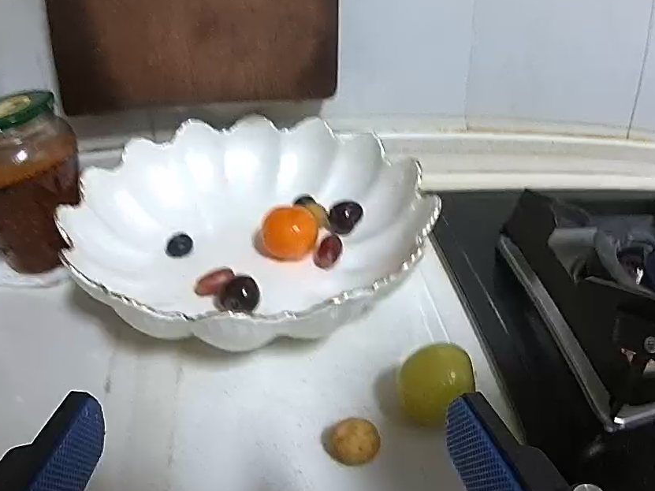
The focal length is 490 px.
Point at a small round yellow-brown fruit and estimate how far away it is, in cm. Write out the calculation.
Pixel: (356, 439)
Opposite edges: (326, 441), (380, 441)
Apparent size = 380 - 326 = 54 px
True size: about 2.9 cm
Distance = focal length * true size / apparent size = 490 * 2.9 / 54 = 26.3 cm
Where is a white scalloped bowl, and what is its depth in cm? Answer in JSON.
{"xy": [211, 183], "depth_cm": 46.3}
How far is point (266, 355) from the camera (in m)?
0.322
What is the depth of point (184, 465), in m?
0.257
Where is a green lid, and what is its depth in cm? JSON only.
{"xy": [5, 112], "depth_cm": 32.8}
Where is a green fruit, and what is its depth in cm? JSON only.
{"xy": [435, 375], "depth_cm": 24.8}
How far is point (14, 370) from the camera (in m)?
0.314
